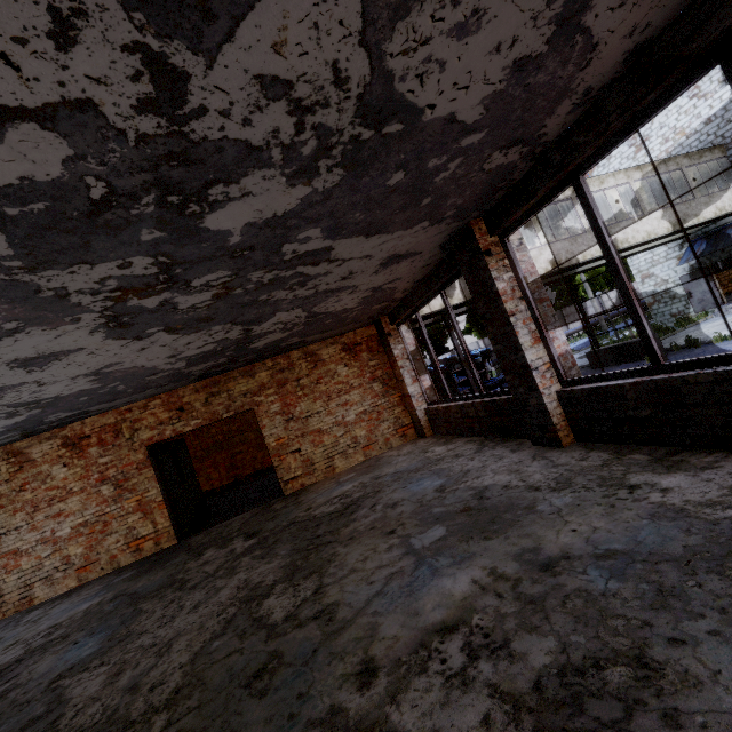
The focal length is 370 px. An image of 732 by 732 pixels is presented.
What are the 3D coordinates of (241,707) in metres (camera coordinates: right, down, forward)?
(-0.78, 2.14, 2.29)

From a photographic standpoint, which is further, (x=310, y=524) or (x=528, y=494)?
(x=310, y=524)

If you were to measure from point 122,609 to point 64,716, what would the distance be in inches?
89.9

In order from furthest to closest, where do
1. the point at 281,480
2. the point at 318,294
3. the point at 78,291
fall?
the point at 281,480 → the point at 318,294 → the point at 78,291

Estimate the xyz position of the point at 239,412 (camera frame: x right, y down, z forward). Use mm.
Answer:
(-2986, 1095, 8648)

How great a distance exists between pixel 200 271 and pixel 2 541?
805cm

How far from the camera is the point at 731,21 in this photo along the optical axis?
90.3 inches

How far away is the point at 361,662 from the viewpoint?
228cm

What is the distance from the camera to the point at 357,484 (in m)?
6.96

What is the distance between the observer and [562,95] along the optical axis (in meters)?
2.91

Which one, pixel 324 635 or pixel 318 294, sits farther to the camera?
pixel 318 294

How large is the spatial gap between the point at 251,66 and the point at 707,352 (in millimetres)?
15556

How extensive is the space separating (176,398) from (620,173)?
1851 cm

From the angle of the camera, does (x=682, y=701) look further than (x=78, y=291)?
No

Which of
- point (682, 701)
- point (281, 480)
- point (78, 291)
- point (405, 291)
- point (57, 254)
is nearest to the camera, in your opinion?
point (682, 701)

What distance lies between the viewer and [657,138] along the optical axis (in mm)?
19203

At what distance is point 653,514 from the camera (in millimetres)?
2643

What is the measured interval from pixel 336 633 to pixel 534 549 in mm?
1594

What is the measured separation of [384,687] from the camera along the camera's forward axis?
202 cm

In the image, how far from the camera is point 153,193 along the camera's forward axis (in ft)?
7.57

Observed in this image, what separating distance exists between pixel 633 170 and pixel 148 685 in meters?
20.9

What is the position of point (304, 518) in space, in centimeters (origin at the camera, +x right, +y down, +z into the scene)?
(-100, 250, 600)

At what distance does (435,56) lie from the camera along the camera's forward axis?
2.09 meters
